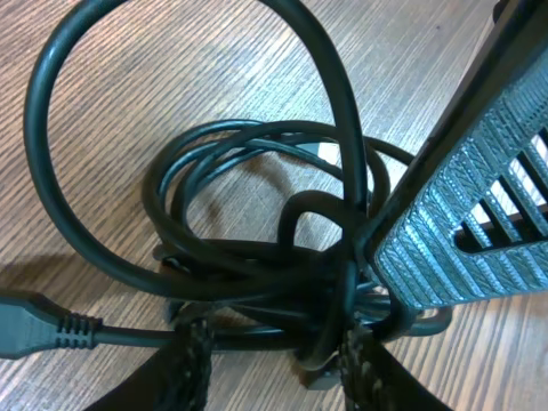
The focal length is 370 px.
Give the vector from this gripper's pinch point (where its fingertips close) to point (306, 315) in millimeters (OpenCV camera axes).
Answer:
(9, 0, 19)

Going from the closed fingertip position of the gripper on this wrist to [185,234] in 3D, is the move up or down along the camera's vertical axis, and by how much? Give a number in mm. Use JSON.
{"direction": "up", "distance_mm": 24}

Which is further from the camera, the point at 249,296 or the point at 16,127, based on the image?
the point at 16,127

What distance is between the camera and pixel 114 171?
0.555 ft

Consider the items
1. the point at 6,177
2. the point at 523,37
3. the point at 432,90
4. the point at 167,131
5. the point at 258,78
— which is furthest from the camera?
the point at 432,90

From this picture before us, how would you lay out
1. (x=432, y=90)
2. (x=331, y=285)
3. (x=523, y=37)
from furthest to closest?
(x=432, y=90) > (x=331, y=285) > (x=523, y=37)

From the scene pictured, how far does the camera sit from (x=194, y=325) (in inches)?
3.37

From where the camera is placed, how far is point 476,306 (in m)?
0.260

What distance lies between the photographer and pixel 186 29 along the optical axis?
19.9 centimetres

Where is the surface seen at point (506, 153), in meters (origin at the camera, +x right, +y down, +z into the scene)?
(0.039, -0.009, 0.061)

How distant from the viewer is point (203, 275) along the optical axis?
0.428 ft

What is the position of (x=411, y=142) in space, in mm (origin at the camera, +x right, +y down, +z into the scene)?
(98, -45, 261)

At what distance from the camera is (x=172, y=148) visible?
175mm

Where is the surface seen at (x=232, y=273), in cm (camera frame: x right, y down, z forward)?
(-1.3, 2.2, 12.0)

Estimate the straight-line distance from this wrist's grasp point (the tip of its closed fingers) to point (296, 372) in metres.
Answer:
0.109

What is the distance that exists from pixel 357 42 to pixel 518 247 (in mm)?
226

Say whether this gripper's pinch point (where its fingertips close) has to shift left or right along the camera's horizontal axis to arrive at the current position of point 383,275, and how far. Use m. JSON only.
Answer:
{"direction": "right", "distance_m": 0.020}

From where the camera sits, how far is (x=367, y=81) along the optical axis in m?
0.252

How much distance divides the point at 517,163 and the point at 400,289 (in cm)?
3.1

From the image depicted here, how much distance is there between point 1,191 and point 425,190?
160 millimetres

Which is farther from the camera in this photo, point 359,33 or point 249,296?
point 359,33

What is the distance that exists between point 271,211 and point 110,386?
109 millimetres

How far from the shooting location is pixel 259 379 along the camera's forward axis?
18.1 centimetres

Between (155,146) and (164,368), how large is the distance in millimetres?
132

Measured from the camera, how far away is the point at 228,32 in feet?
0.689

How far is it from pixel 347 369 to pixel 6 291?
107 millimetres

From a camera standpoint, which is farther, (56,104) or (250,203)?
(250,203)
